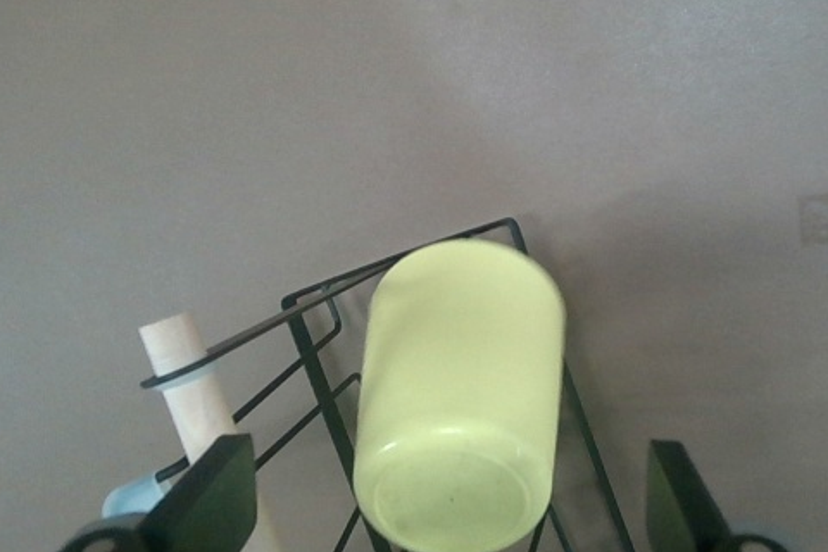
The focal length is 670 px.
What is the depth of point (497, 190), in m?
0.327
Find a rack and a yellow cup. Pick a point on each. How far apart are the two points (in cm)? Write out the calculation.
Rack: pixel (318, 299), depth ≈ 33.2 cm
Yellow cup: pixel (459, 394), depth ≈ 17.4 cm
Offset in the image plane ≈ 8.0 cm
Depth offset = 33.2 - 17.4 = 15.8 cm
Distance = √(offset in the image plane² + depth offset²) = √(8.0² + 15.8²) = 17.7 cm
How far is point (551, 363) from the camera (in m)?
0.198
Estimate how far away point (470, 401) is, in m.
0.172
